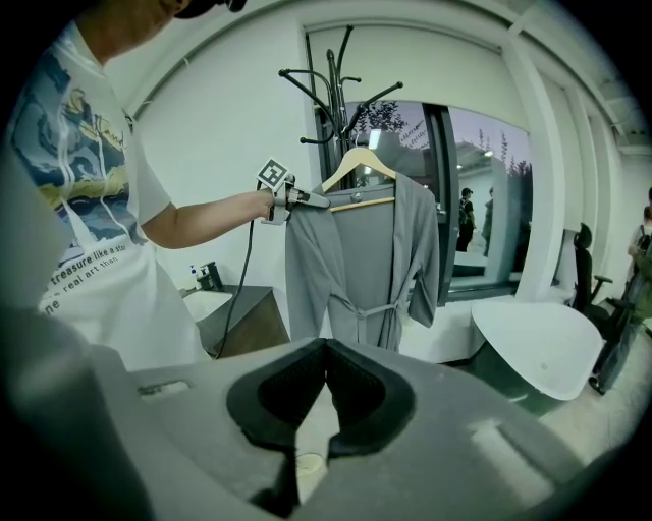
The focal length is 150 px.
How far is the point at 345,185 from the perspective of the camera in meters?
0.415

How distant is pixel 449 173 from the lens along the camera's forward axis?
681mm

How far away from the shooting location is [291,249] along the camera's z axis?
0.406 meters

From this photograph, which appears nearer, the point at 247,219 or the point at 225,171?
the point at 247,219

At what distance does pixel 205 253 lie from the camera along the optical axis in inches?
32.21

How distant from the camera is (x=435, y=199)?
2.645 feet

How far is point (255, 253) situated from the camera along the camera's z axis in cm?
75.6

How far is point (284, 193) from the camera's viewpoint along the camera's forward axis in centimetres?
33.6

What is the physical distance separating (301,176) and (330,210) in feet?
1.088

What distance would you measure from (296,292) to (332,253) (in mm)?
147

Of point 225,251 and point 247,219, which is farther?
point 225,251

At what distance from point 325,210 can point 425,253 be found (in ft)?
1.106

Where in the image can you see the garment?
(362, 254)

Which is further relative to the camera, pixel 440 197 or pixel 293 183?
pixel 440 197

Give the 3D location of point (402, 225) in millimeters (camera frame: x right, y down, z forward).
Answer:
(214, -94, 404)

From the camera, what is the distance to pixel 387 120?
0.703 metres

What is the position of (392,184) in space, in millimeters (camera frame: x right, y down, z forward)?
(185, -210, 391)

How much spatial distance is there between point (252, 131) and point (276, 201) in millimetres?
568
